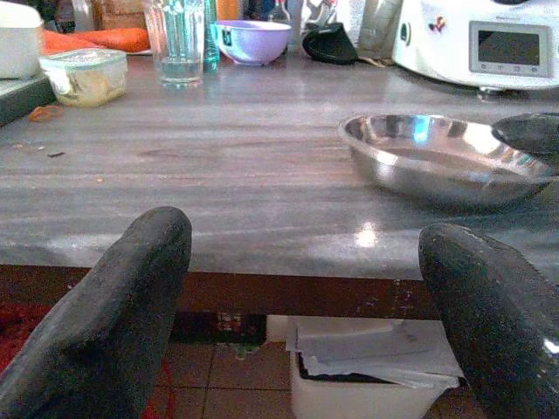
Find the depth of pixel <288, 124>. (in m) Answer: 0.362
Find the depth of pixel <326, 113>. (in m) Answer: 0.399
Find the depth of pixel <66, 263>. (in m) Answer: 0.193
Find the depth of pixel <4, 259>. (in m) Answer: 0.191
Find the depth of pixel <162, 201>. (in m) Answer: 0.227
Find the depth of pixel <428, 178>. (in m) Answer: 0.208
